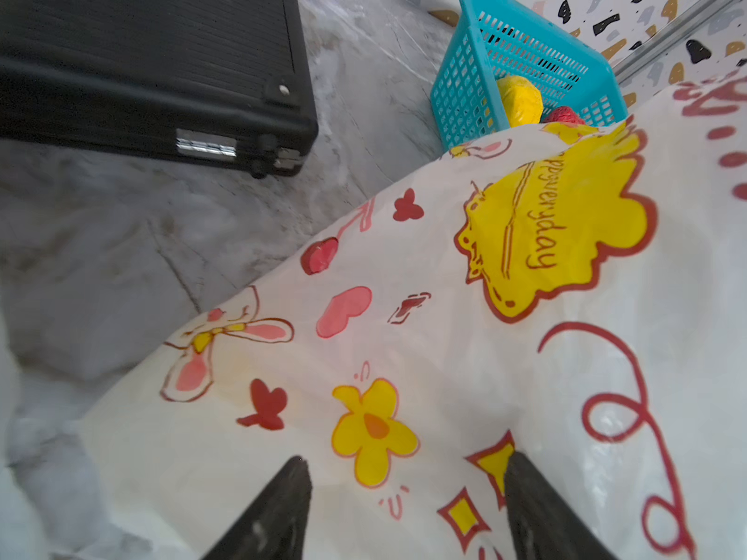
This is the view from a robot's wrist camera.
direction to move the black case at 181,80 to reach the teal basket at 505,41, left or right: right
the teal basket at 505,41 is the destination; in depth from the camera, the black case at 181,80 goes farther
